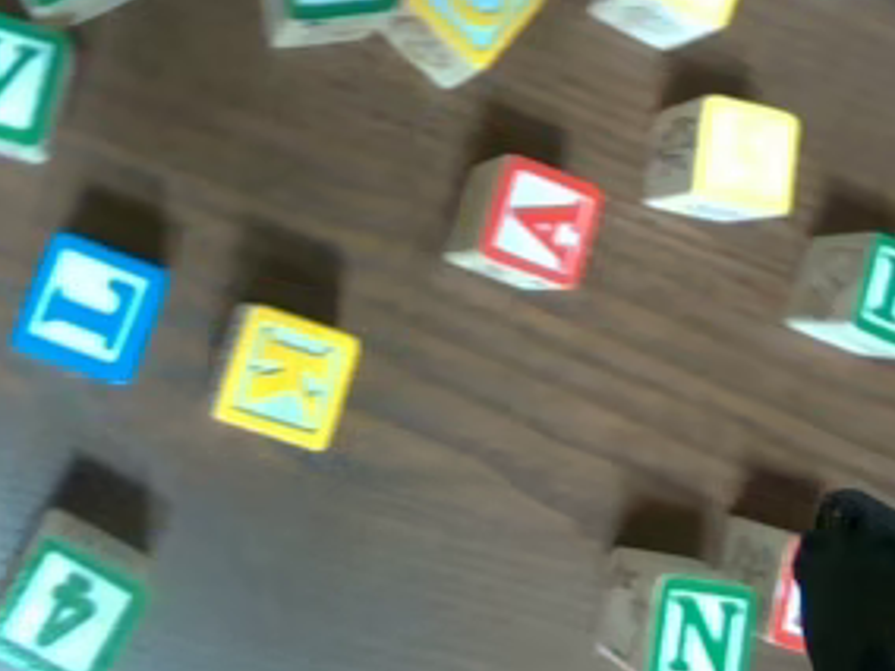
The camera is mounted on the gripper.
Without touching the camera, which way should the yellow block near (x=285, y=382) be moved sideways so that it's centred horizontally in the frame?
=> right
Fingers open to 1 centimetre. Is the yellow block near (x=285, y=382) narrow enough for them? Yes or no?
=> no
